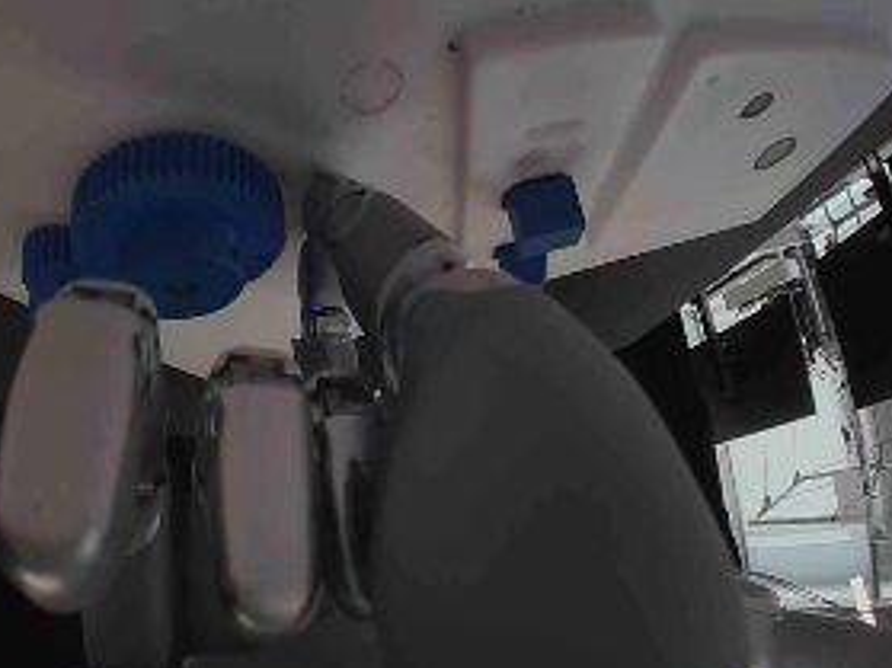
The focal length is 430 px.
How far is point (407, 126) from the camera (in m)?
0.107
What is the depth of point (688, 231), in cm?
21.5
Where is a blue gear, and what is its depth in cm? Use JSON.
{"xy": [177, 225], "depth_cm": 9.4}
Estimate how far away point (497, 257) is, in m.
0.168
